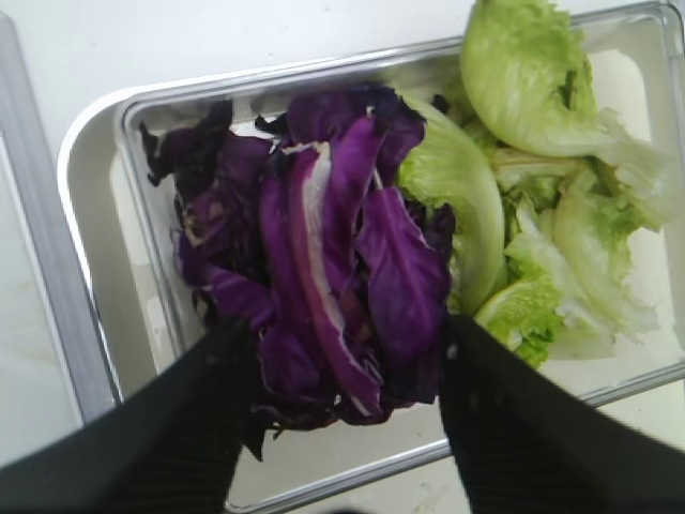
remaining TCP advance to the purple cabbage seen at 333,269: 6.1 cm
